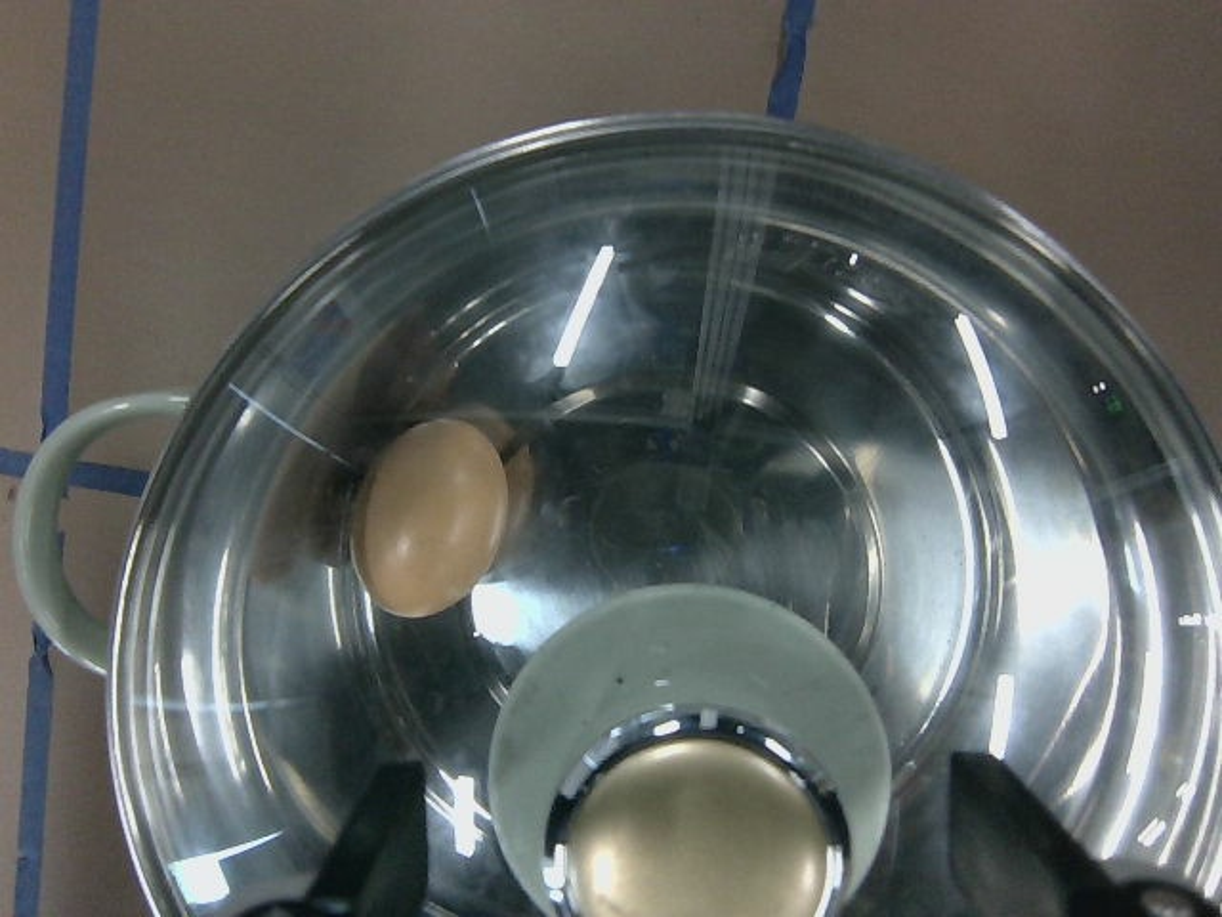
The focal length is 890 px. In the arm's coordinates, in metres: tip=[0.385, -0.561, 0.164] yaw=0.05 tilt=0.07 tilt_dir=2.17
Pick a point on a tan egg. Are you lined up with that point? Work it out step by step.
Tan egg: pixel (434, 491)
Where the gripper would land: (680, 778)
Gap right in the picture ≈ -0.064 m
Gap up in the picture ≈ 0.045 m
Picture right, in the arm's axes = (cos(yaw), sin(yaw)) = (cos(0.05), sin(0.05)) = (0.999, 0.050)
Picture up, in the arm's axes = (-sin(yaw), cos(yaw)) = (-0.050, 0.999)
Move = gap right * picture right + gap up * picture up = -0.064 * (0.999, 0.050) + 0.045 * (-0.050, 0.999) = (-0.066, 0.042) m
Goal = tip + move = (0.385, -0.561) + (-0.066, 0.042) = (0.319, -0.519) m
Length of the move = sqrt((-0.066)^2 + 0.042^2) = 0.078 m
Lined up (within 0.02 m)? 0.078 >= 0.02, so no
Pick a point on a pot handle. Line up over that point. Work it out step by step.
Pot handle: pixel (58, 610)
Where the gripper would land: (680, 778)
Gap right in the picture ≈ -0.144 m
Gap up in the picture ≈ 0.023 m
Picture right, in the arm's axes = (cos(yaw), sin(yaw)) = (cos(0.05), sin(0.05)) = (0.999, 0.050)
Picture up, in the arm's axes = (-sin(yaw), cos(yaw)) = (-0.050, 0.999)
Move = gap right * picture right + gap up * picture up = -0.144 * (0.999, 0.050) + 0.023 * (-0.050, 0.999) = (-0.145, 0.016) m
Goal = tip + move = (0.385, -0.561) + (-0.145, 0.016) = (0.240, -0.545) m
Length of the move = sqrt((-0.145)^2 + 0.016^2) = 0.146 m
Lined up already (within 0.02 m)? 0.146 >= 0.02, so no
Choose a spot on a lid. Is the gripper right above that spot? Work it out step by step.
Lid: pixel (766, 363)
Where the gripper would land: (680, 778)
Gap right in the picture ≈ 0.032 m
Gap up in the picture ≈ 0.079 m
Picture right, in the arm's axes = (cos(yaw), sin(yaw)) = (cos(0.05), sin(0.05)) = (0.999, 0.050)
Picture up, in the arm's axes = (-sin(yaw), cos(yaw)) = (-0.050, 0.999)
Move = gap right * picture right + gap up * picture up = 0.032 * (0.999, 0.050) + 0.079 * (-0.050, 0.999) = (0.028, 0.081) m
Goal = tip + move = (0.385, -0.561) + (0.028, 0.081) = (0.413, -0.480) m
Length of the move = sqrt(0.028^2 + 0.081^2) = 0.086 m
Lined up (within 0.02 m)? 0.086 >= 0.02, so no
